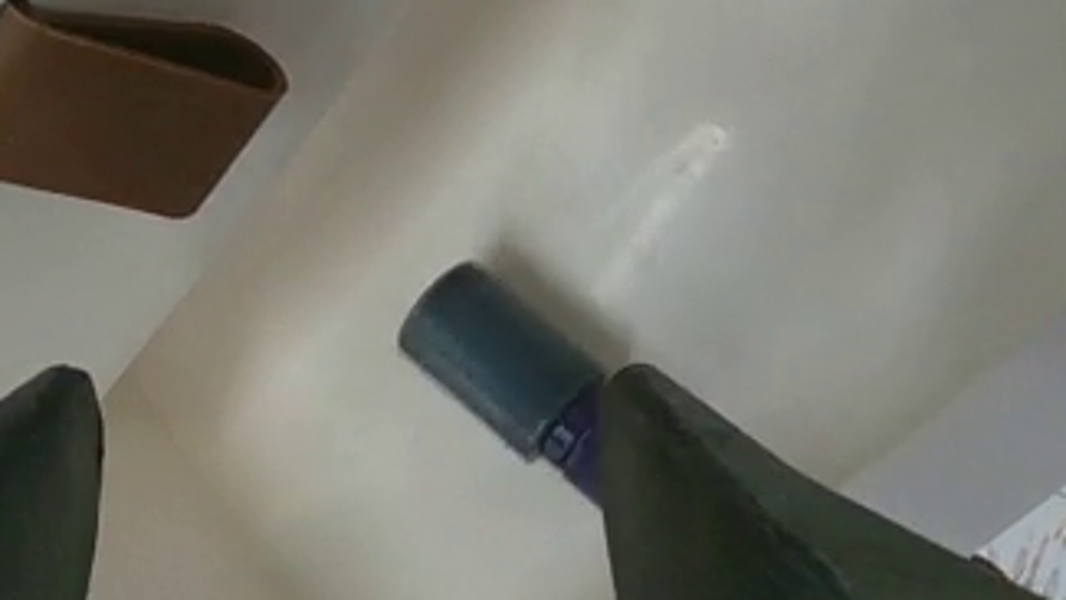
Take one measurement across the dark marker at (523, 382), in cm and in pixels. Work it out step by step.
True size ≈ 2.0 cm
Edge pixels: (486, 427), (562, 337)
Size in pixels = √((562 − 486)² + (427 − 337)²) = 118 px
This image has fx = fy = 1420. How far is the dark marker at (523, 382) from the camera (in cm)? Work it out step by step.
Distance from the camera = focal length × true size ÷ size in pixels = 1420 × 2.0 ÷ 118 = 24.1 cm
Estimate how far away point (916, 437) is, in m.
0.151
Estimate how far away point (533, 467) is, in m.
0.256
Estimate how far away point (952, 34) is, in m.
0.211
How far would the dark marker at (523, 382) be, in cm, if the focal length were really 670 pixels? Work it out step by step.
Distance from the camera = focal length × true size ÷ size in pixels = 670 × 2.0 ÷ 118 = 11.4 cm
